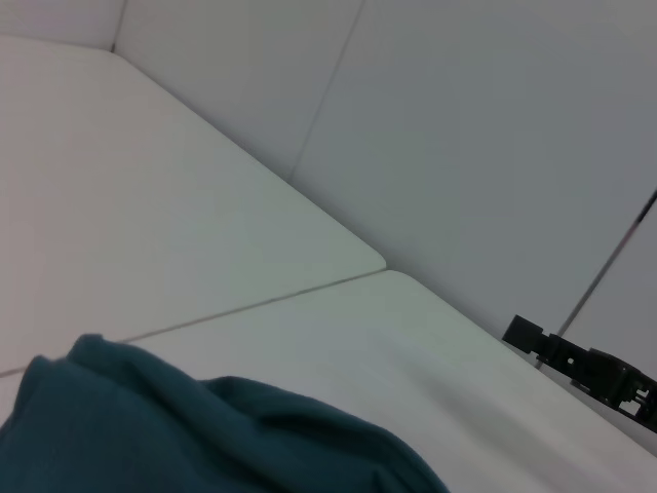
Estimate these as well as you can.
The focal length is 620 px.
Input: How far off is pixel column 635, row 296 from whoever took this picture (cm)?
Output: Its depth is about 58.9 centimetres.
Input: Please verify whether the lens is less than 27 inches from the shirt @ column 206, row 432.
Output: yes
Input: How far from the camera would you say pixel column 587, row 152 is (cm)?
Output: The depth is 59.6 centimetres.
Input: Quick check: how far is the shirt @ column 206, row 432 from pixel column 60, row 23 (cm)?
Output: Roughly 73.1 centimetres in a straight line.
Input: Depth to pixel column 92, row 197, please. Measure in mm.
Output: Close to 568 millimetres.
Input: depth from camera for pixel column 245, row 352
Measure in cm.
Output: Estimated at 46.5 centimetres.
